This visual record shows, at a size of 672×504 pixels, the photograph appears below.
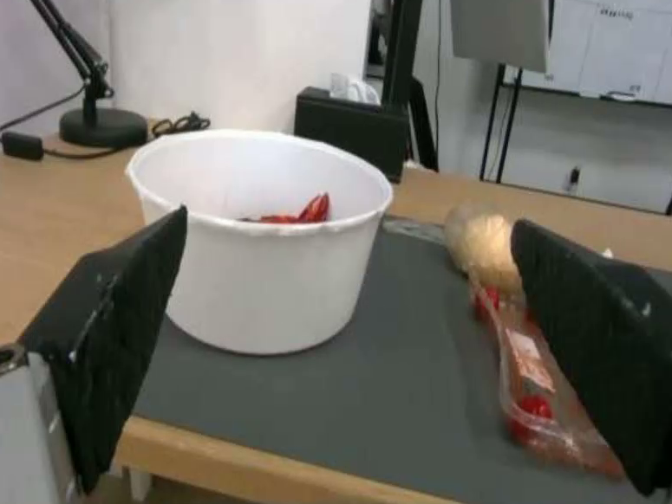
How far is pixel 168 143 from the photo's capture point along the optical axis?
407 mm

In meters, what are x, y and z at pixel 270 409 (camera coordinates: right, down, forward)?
(-0.050, 0.088, 0.317)

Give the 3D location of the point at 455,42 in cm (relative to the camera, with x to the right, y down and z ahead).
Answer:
(57.3, -76.0, 203.3)

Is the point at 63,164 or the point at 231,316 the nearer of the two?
the point at 231,316

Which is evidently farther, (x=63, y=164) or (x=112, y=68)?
(x=112, y=68)

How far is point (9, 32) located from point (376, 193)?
0.91 m

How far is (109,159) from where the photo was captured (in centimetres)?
65.5

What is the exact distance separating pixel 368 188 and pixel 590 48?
113.21 inches

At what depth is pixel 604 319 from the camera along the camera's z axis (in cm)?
9.3

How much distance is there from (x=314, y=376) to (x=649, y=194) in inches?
138.17

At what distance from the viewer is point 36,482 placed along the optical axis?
0.06 metres

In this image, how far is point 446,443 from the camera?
1.030 feet

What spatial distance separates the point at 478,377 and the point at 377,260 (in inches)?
6.90

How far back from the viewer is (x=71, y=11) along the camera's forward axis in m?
0.82

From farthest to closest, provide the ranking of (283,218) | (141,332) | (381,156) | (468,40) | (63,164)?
(468,40) → (381,156) → (63,164) → (283,218) → (141,332)

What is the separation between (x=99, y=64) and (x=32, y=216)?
31.3cm

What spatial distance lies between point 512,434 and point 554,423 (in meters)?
0.03

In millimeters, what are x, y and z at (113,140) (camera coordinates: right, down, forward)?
(-378, -142, 690)

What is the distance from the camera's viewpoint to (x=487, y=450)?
313mm

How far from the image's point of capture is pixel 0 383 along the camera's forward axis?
6.8 centimetres

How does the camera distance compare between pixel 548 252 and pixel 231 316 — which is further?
pixel 231 316

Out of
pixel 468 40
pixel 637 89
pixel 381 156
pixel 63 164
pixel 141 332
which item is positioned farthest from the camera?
pixel 637 89

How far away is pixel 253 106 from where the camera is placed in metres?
0.88
